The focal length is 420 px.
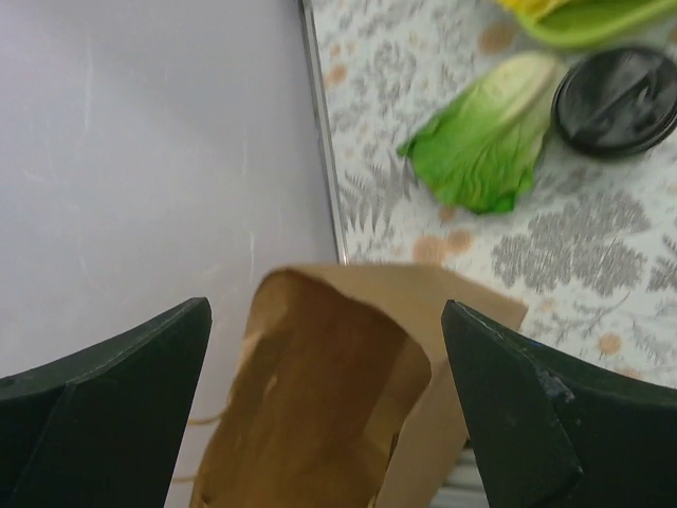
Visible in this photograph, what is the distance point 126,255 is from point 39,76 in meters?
0.163

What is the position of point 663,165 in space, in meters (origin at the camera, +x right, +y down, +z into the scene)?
(0.319, -0.088, 0.392)

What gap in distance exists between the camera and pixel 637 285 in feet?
1.319

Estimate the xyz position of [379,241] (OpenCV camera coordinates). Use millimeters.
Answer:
(67, -22, 568)

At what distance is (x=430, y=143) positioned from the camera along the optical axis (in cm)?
42.6

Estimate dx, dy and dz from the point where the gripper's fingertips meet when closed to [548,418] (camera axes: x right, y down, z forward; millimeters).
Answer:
(43, 12, -72)

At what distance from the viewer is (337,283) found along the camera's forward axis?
24.9cm

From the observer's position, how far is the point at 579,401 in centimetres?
6.8

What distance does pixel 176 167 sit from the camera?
17.22 inches

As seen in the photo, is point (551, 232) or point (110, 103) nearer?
point (110, 103)

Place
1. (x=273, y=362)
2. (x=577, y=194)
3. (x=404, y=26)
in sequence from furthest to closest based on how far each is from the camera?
(x=404, y=26) > (x=577, y=194) > (x=273, y=362)

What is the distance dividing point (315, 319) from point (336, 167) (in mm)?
339

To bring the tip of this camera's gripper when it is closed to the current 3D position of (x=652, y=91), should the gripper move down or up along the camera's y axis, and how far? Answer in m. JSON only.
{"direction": "up", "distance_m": 0.141}

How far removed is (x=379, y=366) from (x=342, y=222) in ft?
0.710

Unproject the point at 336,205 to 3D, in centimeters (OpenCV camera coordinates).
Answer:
(1.0, -7.7, 61.4)

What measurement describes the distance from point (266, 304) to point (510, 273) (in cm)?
31.4

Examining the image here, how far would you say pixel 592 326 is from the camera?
42.3 cm

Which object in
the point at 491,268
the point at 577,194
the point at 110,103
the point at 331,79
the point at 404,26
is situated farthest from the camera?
the point at 331,79

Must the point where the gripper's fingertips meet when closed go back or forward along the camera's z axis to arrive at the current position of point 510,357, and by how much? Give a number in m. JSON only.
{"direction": "back", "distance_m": 0.055}

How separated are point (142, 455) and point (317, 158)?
60.6cm

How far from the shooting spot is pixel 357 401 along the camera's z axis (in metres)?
0.485

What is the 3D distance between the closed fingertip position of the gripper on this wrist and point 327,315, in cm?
19.1

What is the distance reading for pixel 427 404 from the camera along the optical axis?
22.5 centimetres

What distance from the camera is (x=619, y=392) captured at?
0.220 feet

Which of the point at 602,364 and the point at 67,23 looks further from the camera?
the point at 602,364

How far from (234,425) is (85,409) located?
10.00 inches
